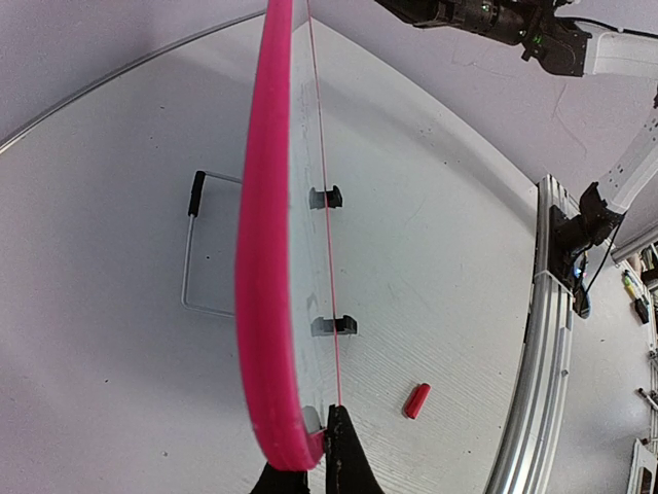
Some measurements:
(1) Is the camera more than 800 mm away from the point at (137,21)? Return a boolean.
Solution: False
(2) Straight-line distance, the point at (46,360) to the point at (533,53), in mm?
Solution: 589 mm.
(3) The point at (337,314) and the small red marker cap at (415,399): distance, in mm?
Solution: 126 mm.
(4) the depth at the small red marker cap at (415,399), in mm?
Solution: 336 mm.
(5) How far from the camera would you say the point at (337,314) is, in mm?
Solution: 360 mm.
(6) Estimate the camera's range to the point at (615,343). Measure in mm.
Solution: 545 mm.
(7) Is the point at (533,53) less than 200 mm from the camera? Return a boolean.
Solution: False
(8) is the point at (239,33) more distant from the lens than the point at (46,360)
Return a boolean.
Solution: True
